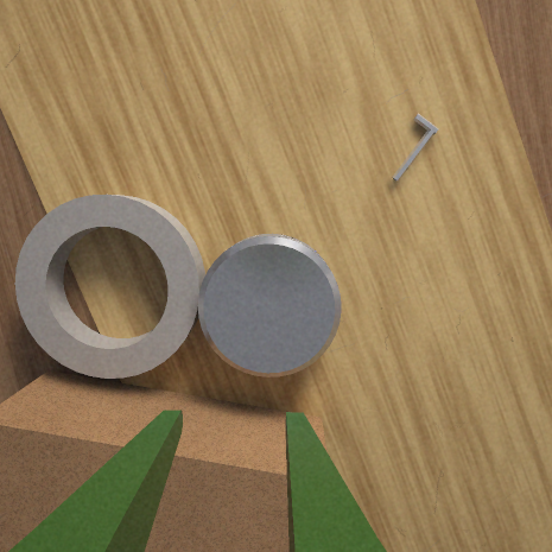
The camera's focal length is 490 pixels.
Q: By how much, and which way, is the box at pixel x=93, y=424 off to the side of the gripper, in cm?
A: Left: 9.0 centimeters
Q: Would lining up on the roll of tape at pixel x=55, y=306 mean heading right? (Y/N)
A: N
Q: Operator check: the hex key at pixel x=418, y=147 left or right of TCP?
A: Right
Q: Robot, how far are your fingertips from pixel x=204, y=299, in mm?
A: 163 millimeters
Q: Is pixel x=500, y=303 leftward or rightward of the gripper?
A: Right
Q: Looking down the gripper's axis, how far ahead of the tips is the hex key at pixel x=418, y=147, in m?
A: 0.190 meters
